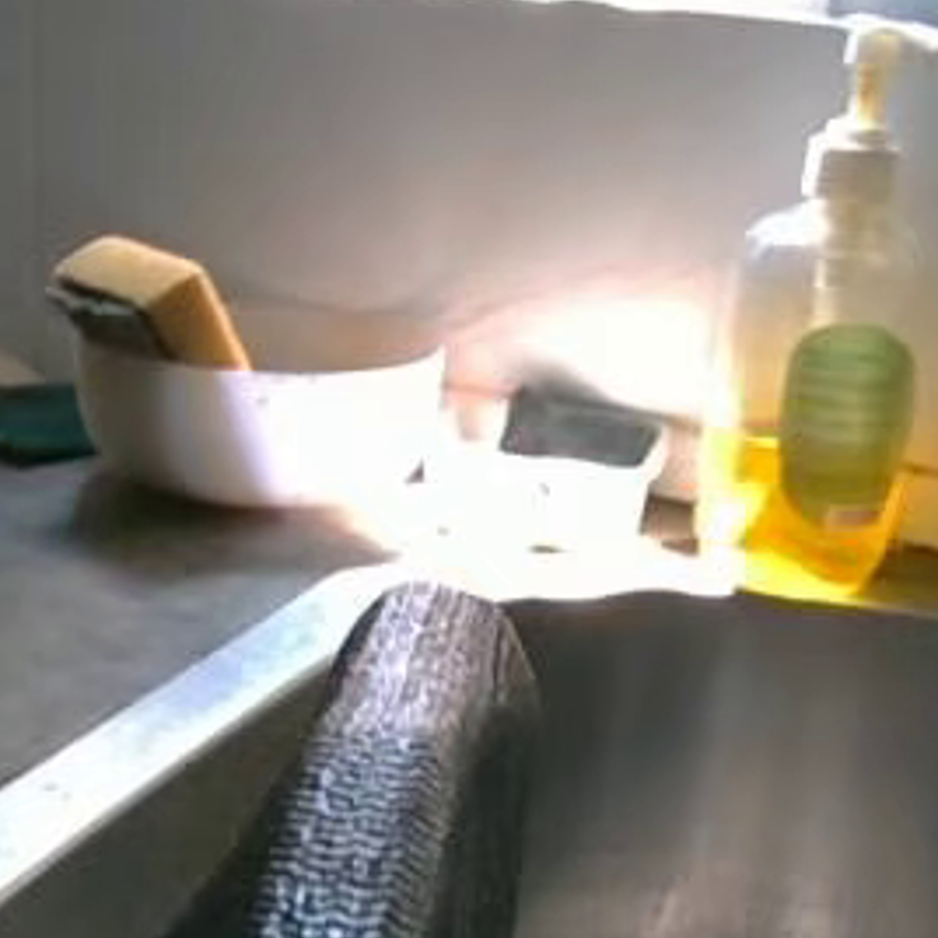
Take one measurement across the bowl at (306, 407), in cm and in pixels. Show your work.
Physical size: about 12.6 cm
Edge pixels: (82, 407), (439, 407)
Apparent size = 439 - 82 = 357 px
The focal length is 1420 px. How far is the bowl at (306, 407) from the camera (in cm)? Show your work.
Distance from the camera = focal length * physical size / apparent size = 1420 * 12.6 / 357 = 50.1 cm
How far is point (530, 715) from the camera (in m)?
0.097
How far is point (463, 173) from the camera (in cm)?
57.1
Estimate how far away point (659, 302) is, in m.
0.557
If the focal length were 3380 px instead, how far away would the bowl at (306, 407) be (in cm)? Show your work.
Distance from the camera = focal length * physical size / apparent size = 3380 * 12.6 / 357 = 119.3 cm
